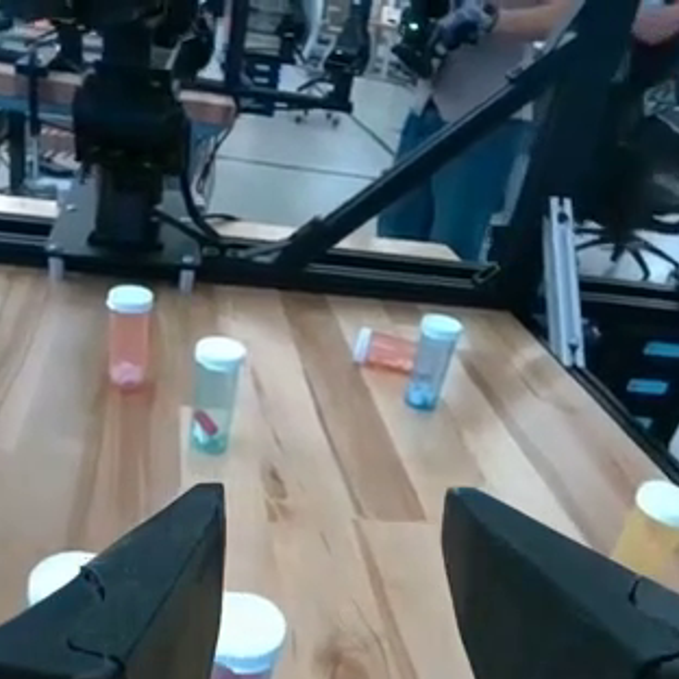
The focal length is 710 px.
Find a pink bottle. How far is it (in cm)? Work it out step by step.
Pixel: (131, 297)
Edges: (129, 286), (129, 388)
Span in the image = 388 - 286 = 102 px
Physical span ~ 6.6 cm
Distance = focal length * physical span / span in the image = 710 * 6.6 / 102 = 45.9 cm
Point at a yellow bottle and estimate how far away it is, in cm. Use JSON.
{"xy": [667, 512], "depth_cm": 31.8}
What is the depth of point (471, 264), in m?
0.705
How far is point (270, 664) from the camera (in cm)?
22.0
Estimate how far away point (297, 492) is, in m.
0.383
